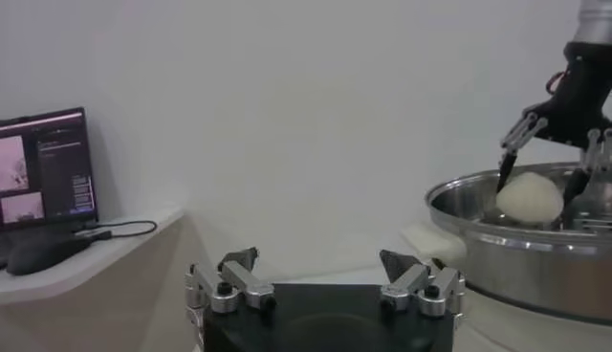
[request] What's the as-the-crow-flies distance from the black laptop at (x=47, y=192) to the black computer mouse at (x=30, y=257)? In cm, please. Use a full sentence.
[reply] Taking depth into account, the black laptop at (x=47, y=192) and the black computer mouse at (x=30, y=257) are 34.4 cm apart.
